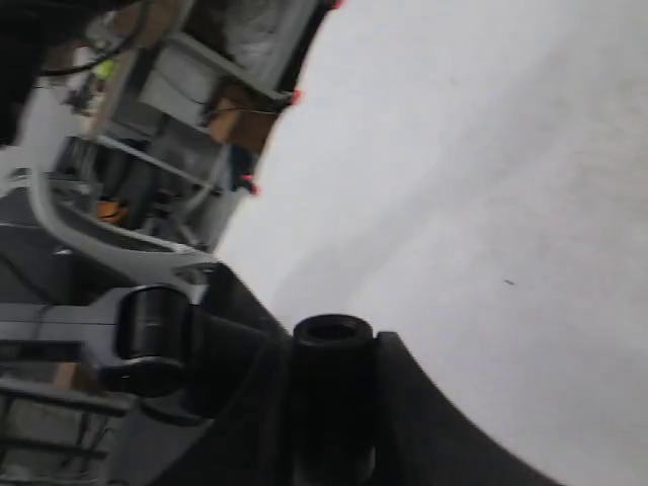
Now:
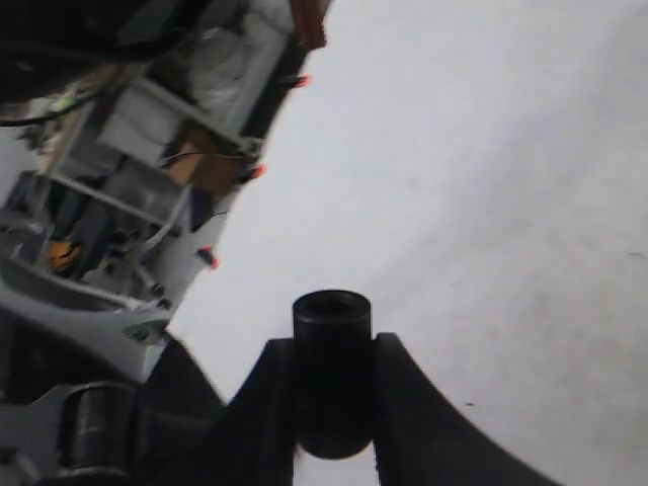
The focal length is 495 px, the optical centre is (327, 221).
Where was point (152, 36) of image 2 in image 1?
moved
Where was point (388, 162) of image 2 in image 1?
[394, 48]
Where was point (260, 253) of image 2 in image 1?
[277, 162]
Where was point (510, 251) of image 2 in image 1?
[517, 105]
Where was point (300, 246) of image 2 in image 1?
[314, 147]
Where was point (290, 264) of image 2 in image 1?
[305, 166]
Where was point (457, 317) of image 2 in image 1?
[467, 177]
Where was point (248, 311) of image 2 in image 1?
[270, 216]
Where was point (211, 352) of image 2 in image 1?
[239, 260]
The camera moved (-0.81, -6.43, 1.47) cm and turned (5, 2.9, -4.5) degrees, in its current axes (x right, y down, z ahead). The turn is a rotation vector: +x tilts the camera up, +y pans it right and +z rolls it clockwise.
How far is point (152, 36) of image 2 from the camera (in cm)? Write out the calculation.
Same point in image 1: it moved, so can't triangulate
Depth ≈ 17.4 cm
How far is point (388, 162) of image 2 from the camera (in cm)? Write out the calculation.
Same point in image 1: (394, 48)
Lens distortion: small
Corrected for the turn = (394, 48) rotated by (-5, -2.9, 4.5) degrees = (379, 101)
Parallax in y = 101 - 162 = -61 px
Pixels from centre = 101 - 221 = -120 px
Depth = (focal length · move down - pixels from centre · move ahead) / parallax = (495 · (-6.43) - (-120) · 1.47) / (-61) = (-3182.85 - (-176.4)) / (-61) = -3006.45 / (-61) = 49.3 cm
